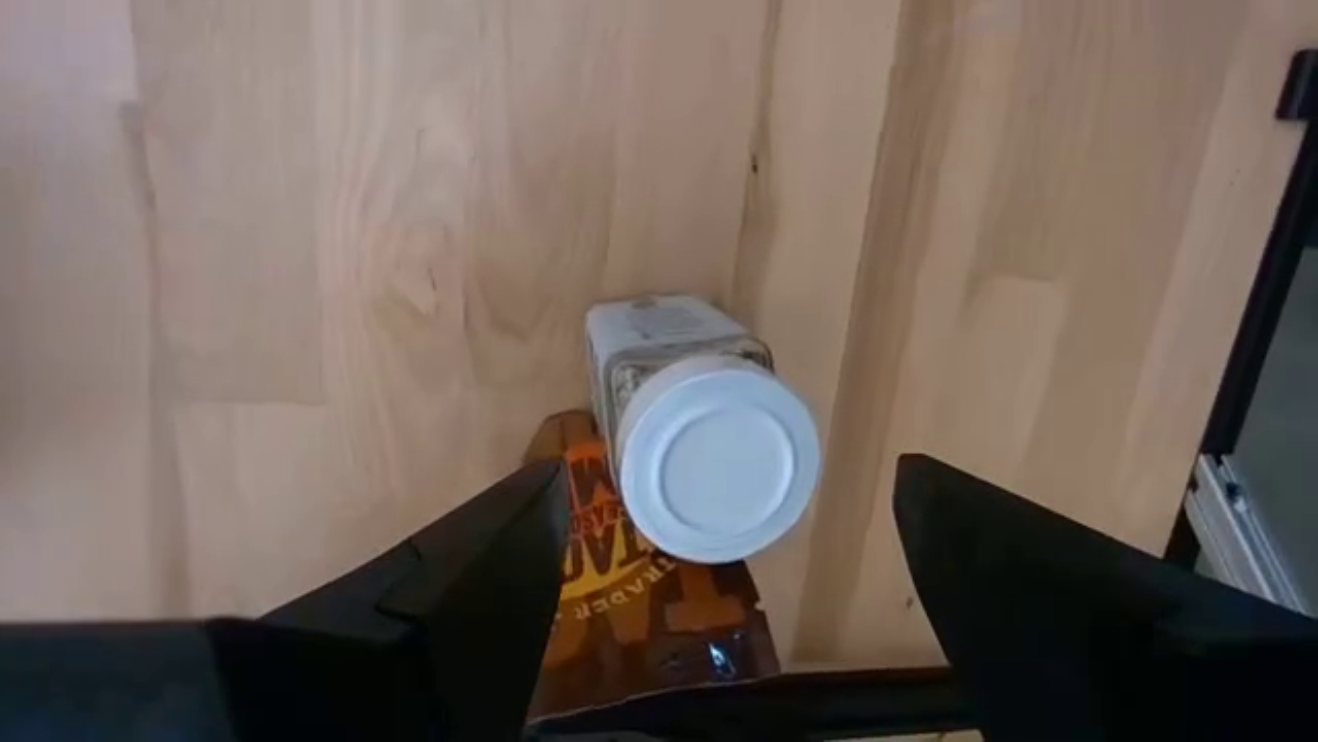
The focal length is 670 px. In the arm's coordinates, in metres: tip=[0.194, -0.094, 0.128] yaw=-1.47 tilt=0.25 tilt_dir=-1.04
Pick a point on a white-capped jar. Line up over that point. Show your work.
White-capped jar: pixel (707, 423)
Going straight down, the gripper lands at: (682, 437)
Error right in the picture ≈ 0.005 m
Error up in the picture ≈ 0.002 m
Picture right, in the arm's axes = (cos(yaw), sin(yaw)) = (cos(-1.47), sin(-1.47)) = (0.101, -0.995)
Picture up, in the arm's axes = (-sin(yaw), cos(yaw)) = (0.995, 0.101)
Move = error right × picture right + error up × picture up = 0.005 × (0.101, -0.995) + 0.002 × (0.995, 0.101) = (0.002, -0.005) m
New position = tip + move = (0.194, -0.094) + (0.002, -0.005) = (0.196, -0.099) m
Length of the move = √(0.002² + (-0.005)²) = 0.005 m
Already lined up (within 0.02 m)? 0.005 < 0.02, so yes
